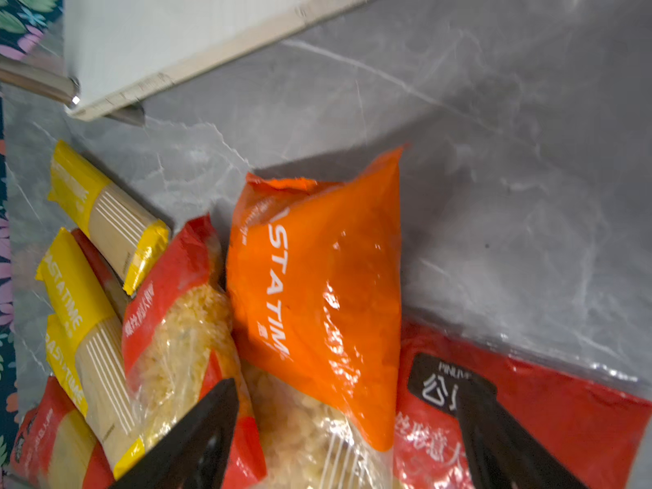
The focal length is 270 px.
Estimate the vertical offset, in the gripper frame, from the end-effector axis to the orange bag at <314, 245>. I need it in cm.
1.9 centimeters up.

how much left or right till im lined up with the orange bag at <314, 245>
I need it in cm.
1.4 centimeters to the left.

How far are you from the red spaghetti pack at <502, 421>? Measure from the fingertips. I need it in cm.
4.8 centimeters.

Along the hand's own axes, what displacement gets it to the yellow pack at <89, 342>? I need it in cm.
28.7 centimeters to the left, then 15.0 centimeters down, then 16.5 centimeters forward.

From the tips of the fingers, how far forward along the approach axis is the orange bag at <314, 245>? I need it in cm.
6.8 centimeters.

